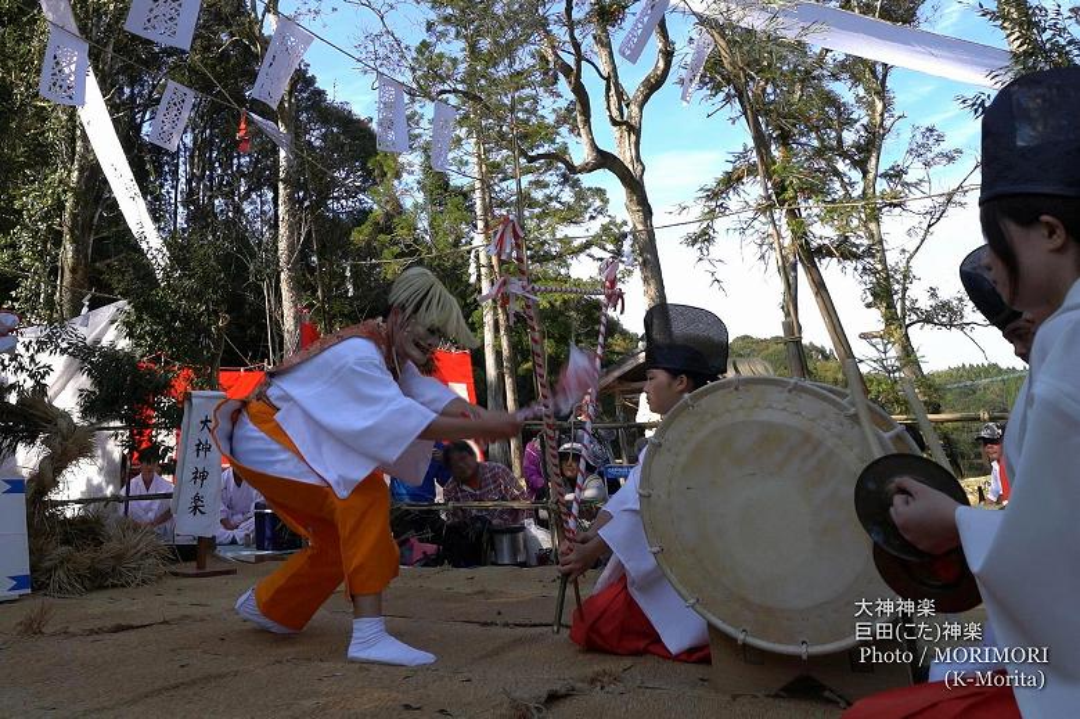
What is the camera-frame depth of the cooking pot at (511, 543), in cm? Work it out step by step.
Edge pixels: (508, 526), (508, 566)
True size parallel to the image plane ≈ 30.4 cm
Size in the image = 566 - 526 = 40 px
Focal length ≈ 910 px
Distance from the camera = focal length * true size / size in the image = 910 * 30.4 / 40 = 691.6 cm
